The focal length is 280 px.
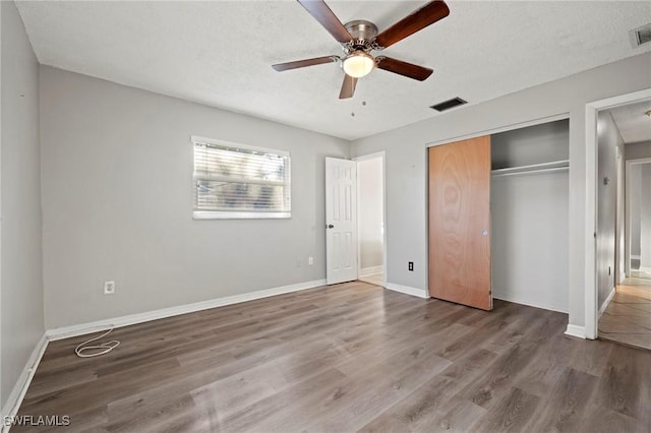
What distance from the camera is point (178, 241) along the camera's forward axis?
3.34m

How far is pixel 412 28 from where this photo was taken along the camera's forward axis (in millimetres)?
1752

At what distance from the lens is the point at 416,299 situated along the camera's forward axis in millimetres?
3932

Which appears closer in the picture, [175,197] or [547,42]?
[547,42]

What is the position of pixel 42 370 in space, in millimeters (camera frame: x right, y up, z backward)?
(-2147, -1168, -2121)

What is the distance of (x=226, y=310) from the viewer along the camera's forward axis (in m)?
3.47

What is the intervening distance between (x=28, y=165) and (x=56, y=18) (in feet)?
3.65

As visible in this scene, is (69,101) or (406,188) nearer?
(69,101)

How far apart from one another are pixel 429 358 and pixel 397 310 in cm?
117

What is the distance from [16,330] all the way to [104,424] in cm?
89

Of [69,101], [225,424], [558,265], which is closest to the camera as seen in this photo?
[225,424]

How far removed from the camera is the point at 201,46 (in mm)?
2301

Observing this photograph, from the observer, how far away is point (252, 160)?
396 centimetres

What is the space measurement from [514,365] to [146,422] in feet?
8.32

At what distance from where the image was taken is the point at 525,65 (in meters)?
2.60

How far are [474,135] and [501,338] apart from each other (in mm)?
2378

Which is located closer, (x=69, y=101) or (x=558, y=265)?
(x=69, y=101)

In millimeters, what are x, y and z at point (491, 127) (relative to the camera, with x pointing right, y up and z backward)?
(2000, 1070, -3365)

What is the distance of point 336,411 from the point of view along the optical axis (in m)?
1.67

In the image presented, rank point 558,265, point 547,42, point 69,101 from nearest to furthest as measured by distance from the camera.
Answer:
point 547,42 → point 69,101 → point 558,265

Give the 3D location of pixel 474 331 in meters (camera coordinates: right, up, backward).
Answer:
(1.49, -1.16, -2.80)

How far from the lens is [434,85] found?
299 cm

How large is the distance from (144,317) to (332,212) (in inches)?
116
